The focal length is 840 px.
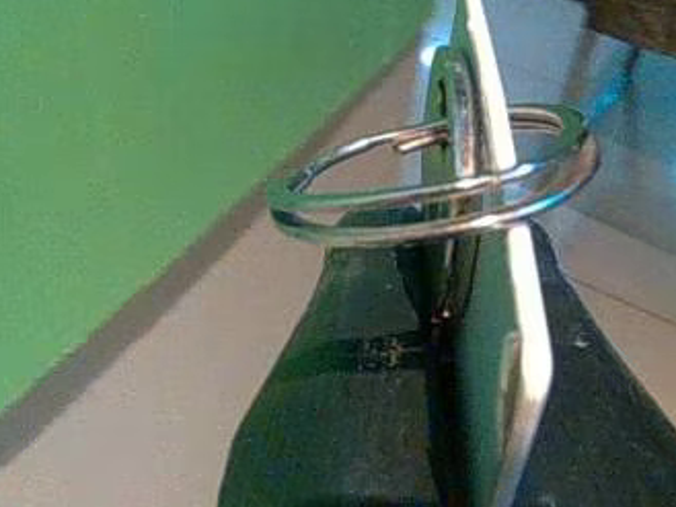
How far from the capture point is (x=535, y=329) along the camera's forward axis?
0.055 meters

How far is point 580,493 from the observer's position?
61 mm

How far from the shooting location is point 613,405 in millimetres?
67

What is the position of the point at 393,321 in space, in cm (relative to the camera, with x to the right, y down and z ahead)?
(0.5, 0.6, 7.3)

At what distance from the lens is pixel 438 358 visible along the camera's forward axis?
0.238ft

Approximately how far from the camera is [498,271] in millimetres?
61

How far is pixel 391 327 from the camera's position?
0.072 meters

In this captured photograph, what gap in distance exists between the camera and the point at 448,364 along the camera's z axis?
0.241ft

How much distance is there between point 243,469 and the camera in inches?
2.56

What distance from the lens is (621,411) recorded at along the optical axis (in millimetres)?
67
